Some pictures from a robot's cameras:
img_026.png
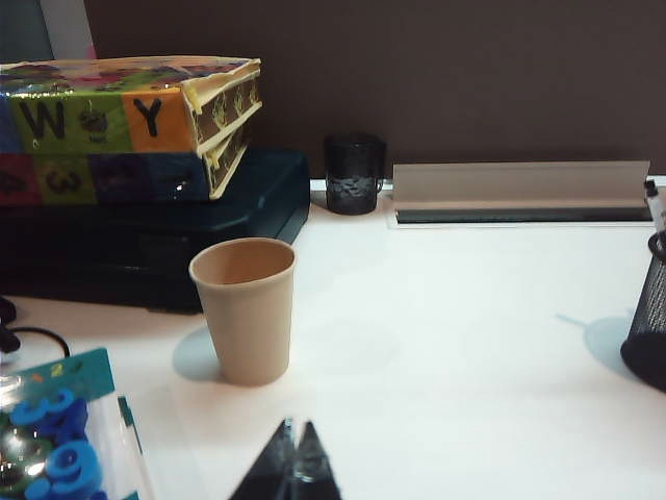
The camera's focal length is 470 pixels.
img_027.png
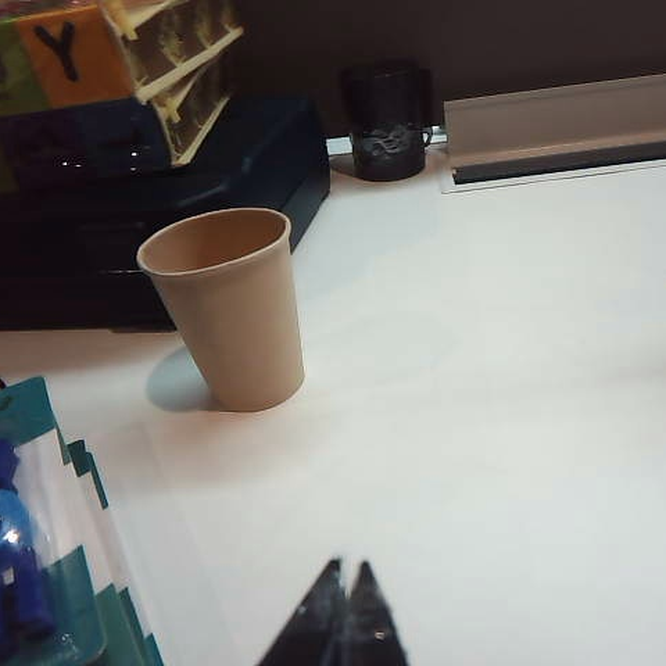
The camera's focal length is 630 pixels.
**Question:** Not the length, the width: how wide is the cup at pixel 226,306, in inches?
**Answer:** Around 2.4 inches

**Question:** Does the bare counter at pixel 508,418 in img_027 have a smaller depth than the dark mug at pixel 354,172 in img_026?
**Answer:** Yes

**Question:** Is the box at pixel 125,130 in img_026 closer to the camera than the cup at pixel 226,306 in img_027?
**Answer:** No

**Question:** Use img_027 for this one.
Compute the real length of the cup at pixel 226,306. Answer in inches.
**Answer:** Around 4.3 inches

